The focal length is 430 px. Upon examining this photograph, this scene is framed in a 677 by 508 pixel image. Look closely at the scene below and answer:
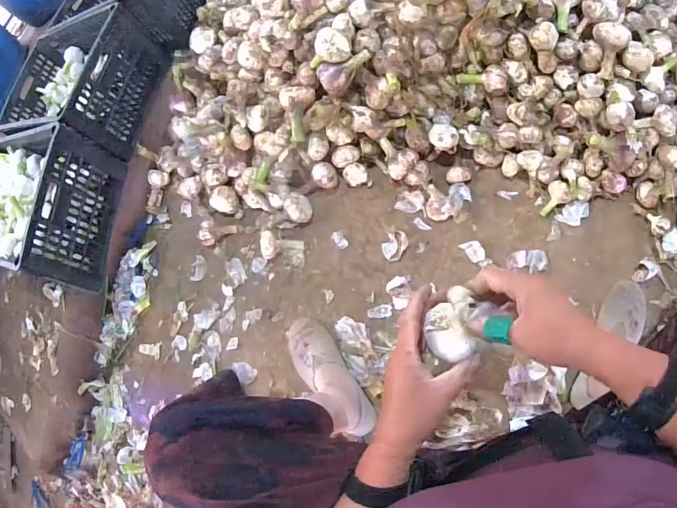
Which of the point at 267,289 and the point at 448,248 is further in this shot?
the point at 267,289

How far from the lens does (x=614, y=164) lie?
645mm

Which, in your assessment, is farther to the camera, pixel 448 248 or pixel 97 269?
pixel 97 269

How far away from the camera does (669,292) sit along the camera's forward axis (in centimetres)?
62.2

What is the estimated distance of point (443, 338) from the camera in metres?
0.370

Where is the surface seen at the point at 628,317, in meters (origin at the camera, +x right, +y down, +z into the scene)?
(0.470, 0.117, 0.592)

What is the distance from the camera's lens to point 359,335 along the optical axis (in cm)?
76.1

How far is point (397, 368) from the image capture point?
1.179 ft

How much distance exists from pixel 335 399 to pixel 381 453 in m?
0.311

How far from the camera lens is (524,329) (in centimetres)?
31.9

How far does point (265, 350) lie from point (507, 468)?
1.864 feet

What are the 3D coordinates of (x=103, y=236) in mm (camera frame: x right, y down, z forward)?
(-516, -26, 846)

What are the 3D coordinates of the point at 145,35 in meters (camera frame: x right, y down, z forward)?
(-0.466, -0.480, 0.833)

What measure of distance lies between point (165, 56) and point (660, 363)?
1.090m

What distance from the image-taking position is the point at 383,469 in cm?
33.7

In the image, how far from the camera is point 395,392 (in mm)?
356

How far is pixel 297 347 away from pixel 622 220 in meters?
0.644

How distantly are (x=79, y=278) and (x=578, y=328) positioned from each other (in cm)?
93.5

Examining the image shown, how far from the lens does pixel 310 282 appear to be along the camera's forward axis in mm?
817

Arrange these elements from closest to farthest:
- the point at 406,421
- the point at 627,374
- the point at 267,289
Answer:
the point at 627,374, the point at 406,421, the point at 267,289

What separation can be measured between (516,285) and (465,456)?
0.177 meters

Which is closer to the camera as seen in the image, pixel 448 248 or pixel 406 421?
pixel 406 421

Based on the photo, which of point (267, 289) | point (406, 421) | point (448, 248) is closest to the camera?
point (406, 421)
